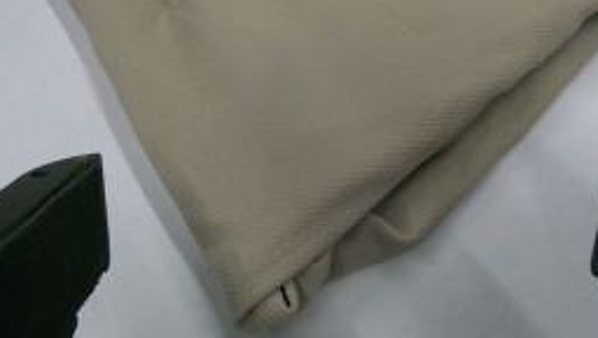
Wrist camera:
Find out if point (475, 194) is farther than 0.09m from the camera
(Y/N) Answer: Y
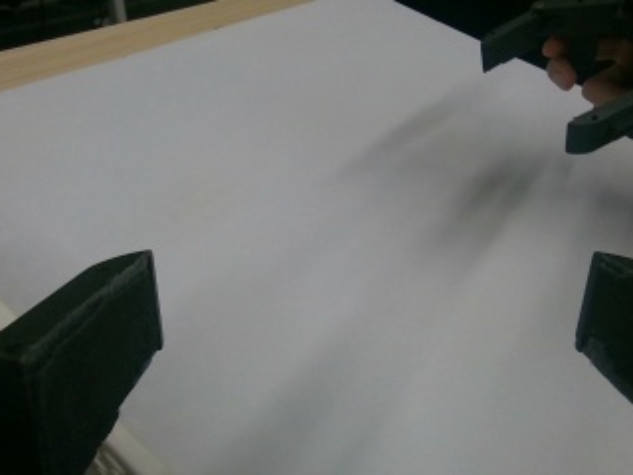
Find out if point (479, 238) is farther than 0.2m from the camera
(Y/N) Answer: Y
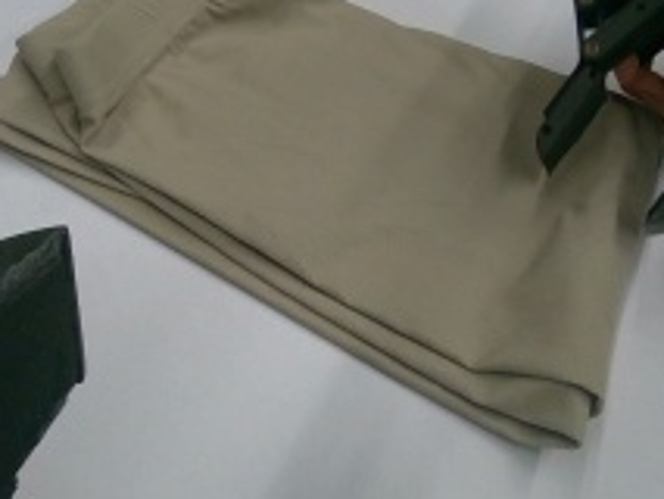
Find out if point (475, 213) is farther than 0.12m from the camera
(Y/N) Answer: Y
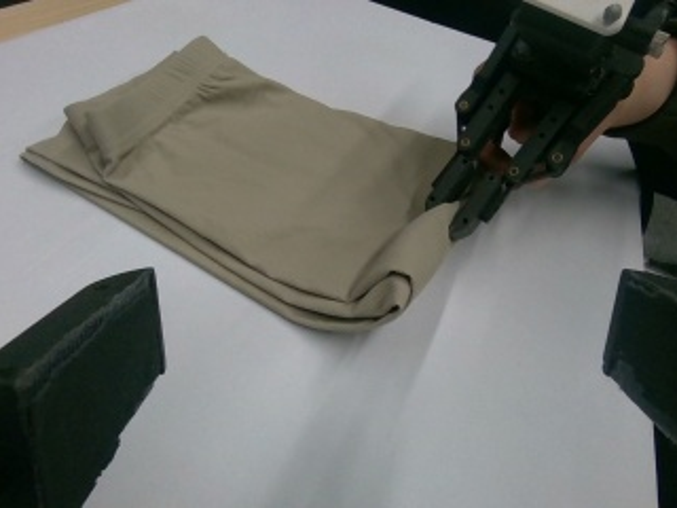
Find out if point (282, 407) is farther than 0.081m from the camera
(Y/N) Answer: Y
